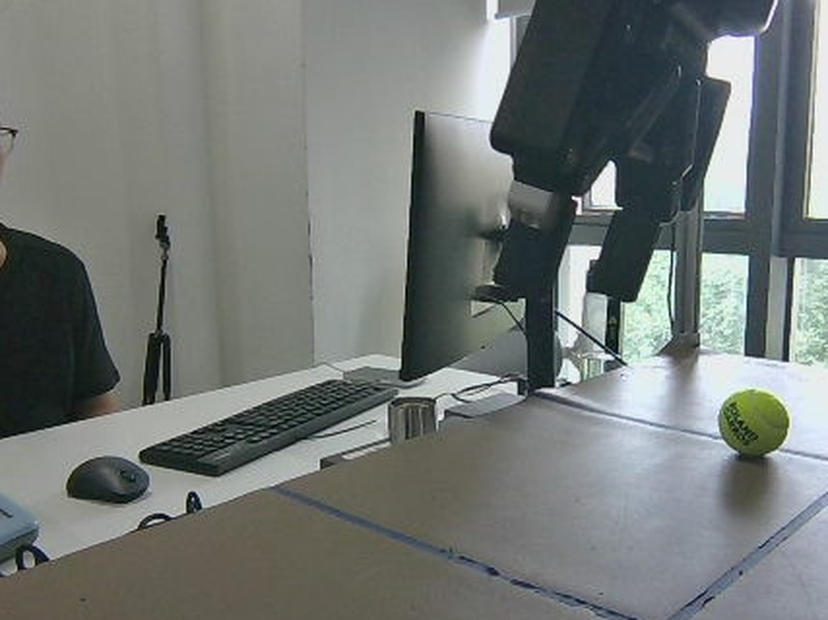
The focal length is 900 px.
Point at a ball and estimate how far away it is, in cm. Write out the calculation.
Pixel: (755, 421)
Edge pixels: (728, 397), (777, 446)
Size in the image = √((777 − 728)² + (446 − 397)²) = 69 px
True size ≈ 6.6 cm
Depth = focal length × true size ÷ size in the image = 900 × 6.6 ÷ 69 = 86.1 cm
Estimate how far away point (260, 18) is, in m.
2.381
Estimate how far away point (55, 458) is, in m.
1.213
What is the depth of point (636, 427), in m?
1.006
